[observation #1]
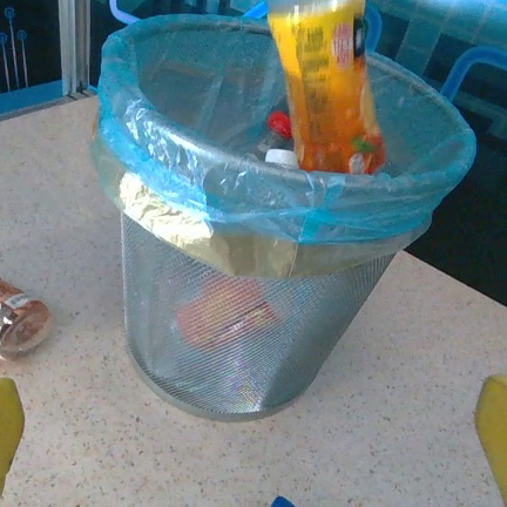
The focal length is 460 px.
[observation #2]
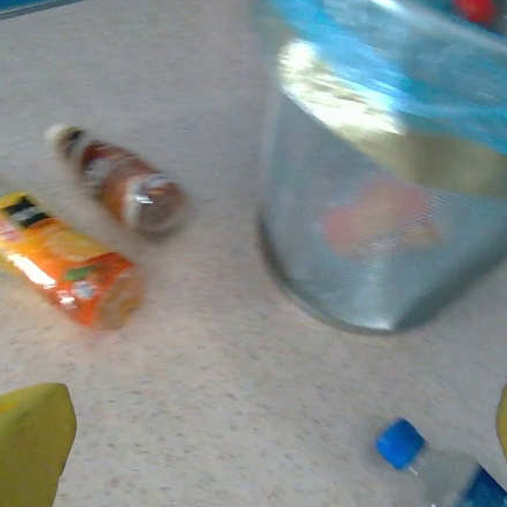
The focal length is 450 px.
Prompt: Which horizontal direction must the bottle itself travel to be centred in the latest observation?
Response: right

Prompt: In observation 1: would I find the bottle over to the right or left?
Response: left

